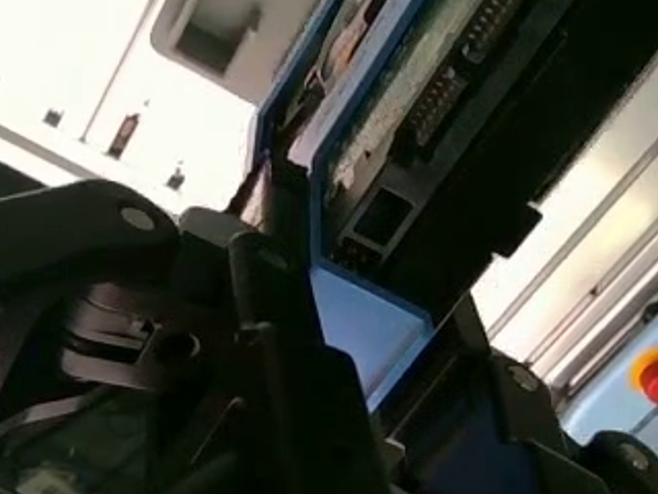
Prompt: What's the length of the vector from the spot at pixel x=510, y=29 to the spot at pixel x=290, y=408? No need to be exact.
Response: 64 mm.

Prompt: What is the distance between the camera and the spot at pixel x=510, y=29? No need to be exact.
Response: 118 mm.

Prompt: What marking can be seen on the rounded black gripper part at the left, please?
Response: A pale grey round spot

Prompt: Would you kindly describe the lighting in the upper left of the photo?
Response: The upper left is very bright and overexposed.

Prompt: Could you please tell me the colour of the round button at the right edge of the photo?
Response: Red

